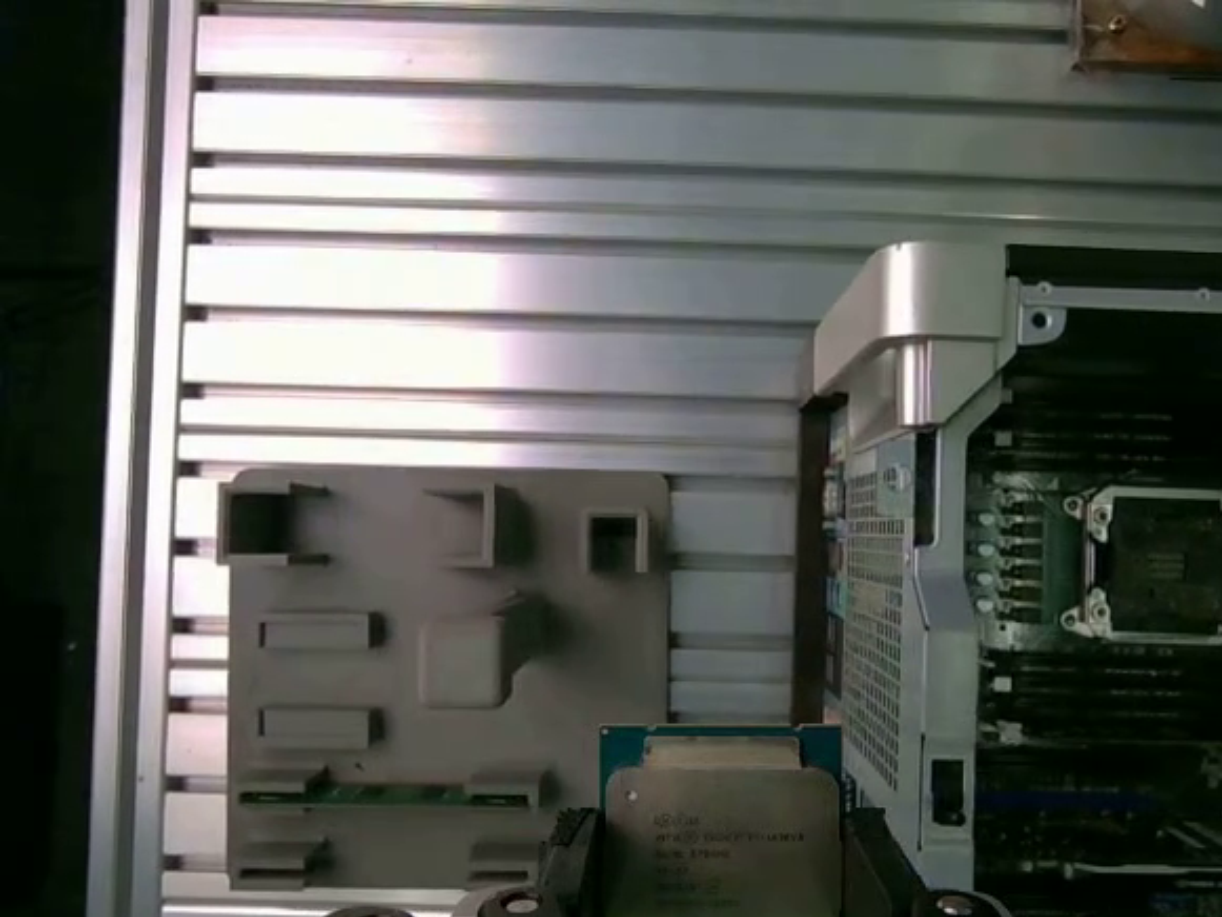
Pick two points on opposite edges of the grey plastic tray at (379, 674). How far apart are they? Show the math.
Actual size ~ 22.0 cm
Edges: (228, 678), (669, 678)
Apparent size = 669 - 228 = 441 px
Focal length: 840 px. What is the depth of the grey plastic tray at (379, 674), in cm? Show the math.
Depth = focal length * actual size / apparent size = 840 * 22.0 / 441 = 41.9 cm
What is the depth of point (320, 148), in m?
0.43
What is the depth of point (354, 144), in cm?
42.5
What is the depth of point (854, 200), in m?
0.42
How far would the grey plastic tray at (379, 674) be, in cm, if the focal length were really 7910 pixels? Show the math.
Depth = focal length * actual size / apparent size = 7910 * 22.0 / 441 = 394.6 cm
